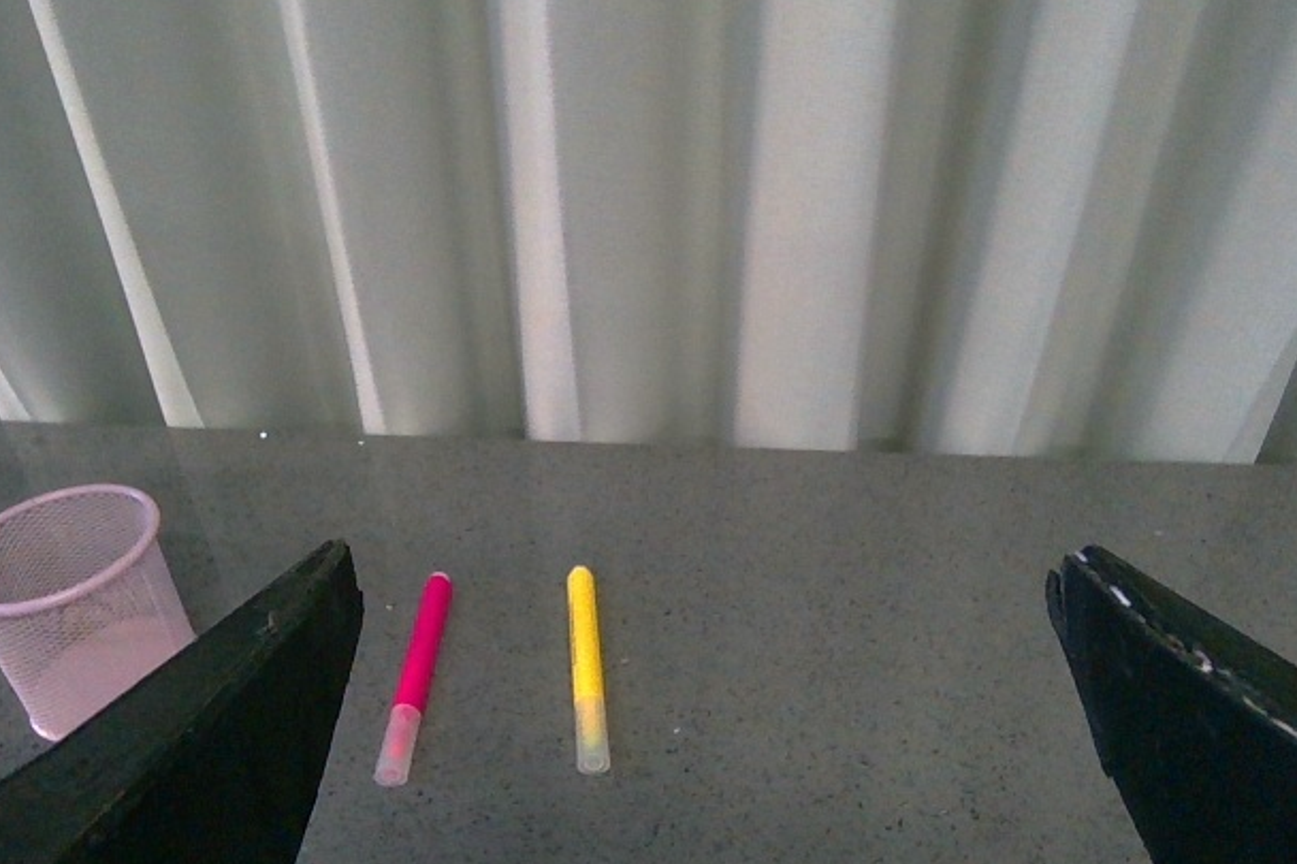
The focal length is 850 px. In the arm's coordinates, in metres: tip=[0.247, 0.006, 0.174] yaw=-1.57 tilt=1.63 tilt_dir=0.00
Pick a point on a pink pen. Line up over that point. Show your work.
Pink pen: pixel (417, 677)
Spot straight below the gripper: below the picture
Error right in the picture ~ -0.123 m
Error up in the picture ~ 0.246 m
Picture right, in the arm's axes = (cos(yaw), sin(yaw)) = (cos(-1.57), sin(-1.57)) = (0.001, -1.000)
Picture up, in the arm's axes = (-sin(yaw), cos(yaw)) = (1.000, 0.001)
Move = error right * picture right + error up * picture up = -0.123 * (0.001, -1.000) + 0.246 * (1.000, 0.001) = (0.246, 0.123) m
Target = tip + move = (0.247, 0.006) + (0.246, 0.123) = (0.493, 0.129) m
Distance to move = sqrt(0.246**2 + 0.123**2) = 0.275 m
Already lined up (within 0.02 m)? 0.275 >= 0.02, so no
